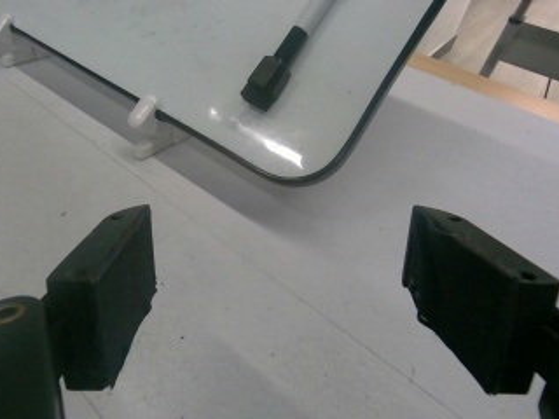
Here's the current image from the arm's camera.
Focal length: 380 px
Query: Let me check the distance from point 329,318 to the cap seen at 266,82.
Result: 0.120 metres.
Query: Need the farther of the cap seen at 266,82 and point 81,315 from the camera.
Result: The cap seen at 266,82.
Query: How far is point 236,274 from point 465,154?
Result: 0.208 metres.
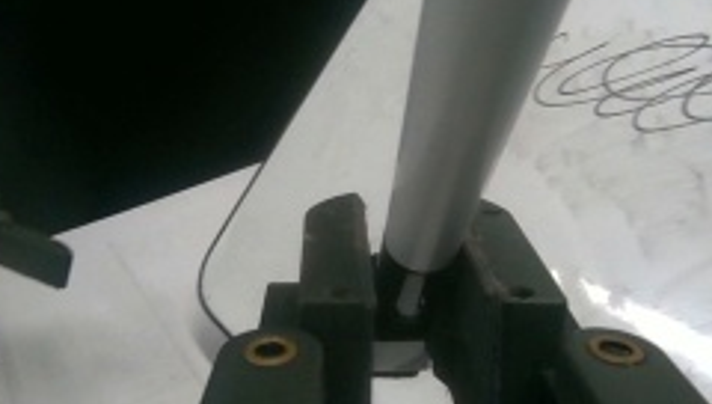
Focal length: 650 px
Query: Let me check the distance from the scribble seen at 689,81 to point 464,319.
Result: 0.188 metres.
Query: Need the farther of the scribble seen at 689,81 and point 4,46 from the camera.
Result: Point 4,46.
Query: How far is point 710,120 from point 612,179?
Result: 0.036 metres.
